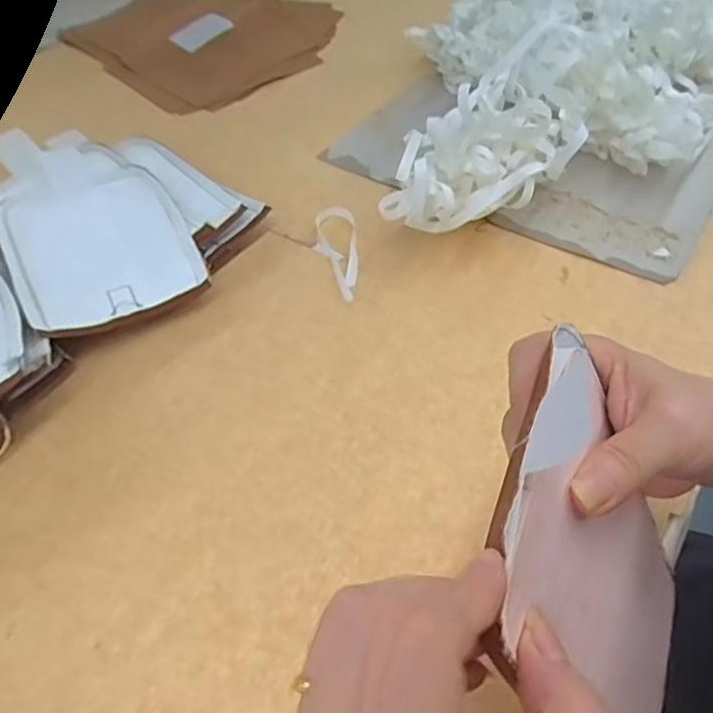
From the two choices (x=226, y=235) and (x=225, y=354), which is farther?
(x=226, y=235)

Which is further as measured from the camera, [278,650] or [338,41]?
[338,41]

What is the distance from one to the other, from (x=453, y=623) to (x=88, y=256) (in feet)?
1.527

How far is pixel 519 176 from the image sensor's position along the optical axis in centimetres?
46.2

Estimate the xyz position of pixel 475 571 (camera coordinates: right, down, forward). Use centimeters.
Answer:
(3.4, 5.9, 17.6)

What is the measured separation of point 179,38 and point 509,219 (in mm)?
492

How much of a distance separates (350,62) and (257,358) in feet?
1.459

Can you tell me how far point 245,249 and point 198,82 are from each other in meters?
0.292

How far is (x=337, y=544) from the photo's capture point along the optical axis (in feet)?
1.246

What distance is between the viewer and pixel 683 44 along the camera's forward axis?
1.684 ft

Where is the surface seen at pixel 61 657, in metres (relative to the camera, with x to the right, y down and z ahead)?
(-0.147, 0.153, 0.372)

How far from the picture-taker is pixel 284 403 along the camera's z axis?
0.445 metres

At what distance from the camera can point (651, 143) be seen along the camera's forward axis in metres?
0.492

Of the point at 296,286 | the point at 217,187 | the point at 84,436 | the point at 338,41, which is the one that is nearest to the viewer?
the point at 84,436

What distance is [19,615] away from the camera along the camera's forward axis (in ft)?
1.280

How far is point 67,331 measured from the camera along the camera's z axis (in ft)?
1.554

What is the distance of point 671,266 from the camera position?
0.461 meters

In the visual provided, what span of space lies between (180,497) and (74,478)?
7.3 cm

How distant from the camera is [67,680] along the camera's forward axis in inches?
14.34

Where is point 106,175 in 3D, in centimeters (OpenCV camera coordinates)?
(-21.6, -16.3, 58.8)

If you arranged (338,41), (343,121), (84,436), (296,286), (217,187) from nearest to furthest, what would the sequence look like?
(84,436)
(296,286)
(217,187)
(343,121)
(338,41)

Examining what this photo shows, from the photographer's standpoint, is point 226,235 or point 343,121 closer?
point 226,235

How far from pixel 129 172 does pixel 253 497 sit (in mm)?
339
